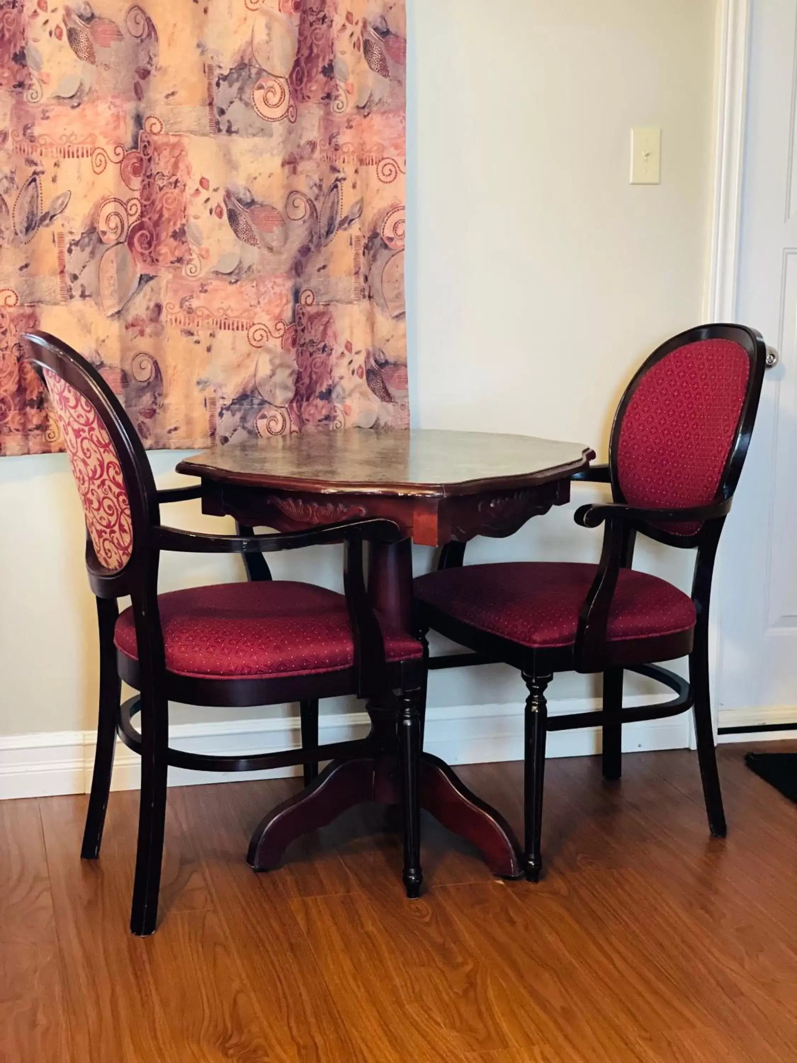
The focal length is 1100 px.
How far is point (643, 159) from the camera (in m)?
2.500
